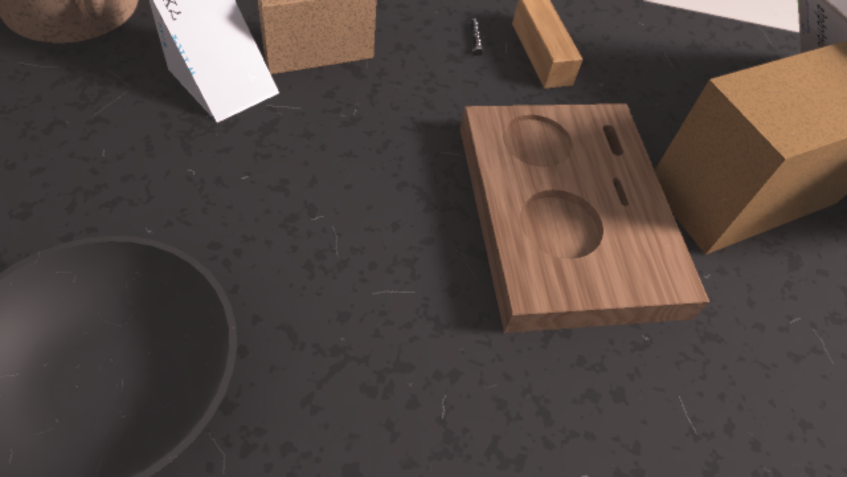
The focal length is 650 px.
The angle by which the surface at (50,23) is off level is 86 deg.
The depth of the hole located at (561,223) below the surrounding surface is 0.6 cm.
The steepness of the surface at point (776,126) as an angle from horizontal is 0 deg.
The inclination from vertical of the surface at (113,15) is 4 deg.
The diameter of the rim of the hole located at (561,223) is 4.3 cm.
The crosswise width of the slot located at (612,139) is 0.7 cm.
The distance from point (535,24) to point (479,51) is 3.8 cm.
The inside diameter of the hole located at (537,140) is 3.9 cm.
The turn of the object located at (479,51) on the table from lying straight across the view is 87 deg.
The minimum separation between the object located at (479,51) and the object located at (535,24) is 2.5 cm.
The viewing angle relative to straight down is 35 deg.
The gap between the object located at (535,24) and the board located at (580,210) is 3.2 cm.
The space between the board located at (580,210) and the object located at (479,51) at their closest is 6.3 cm.
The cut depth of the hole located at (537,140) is 0.4 cm.
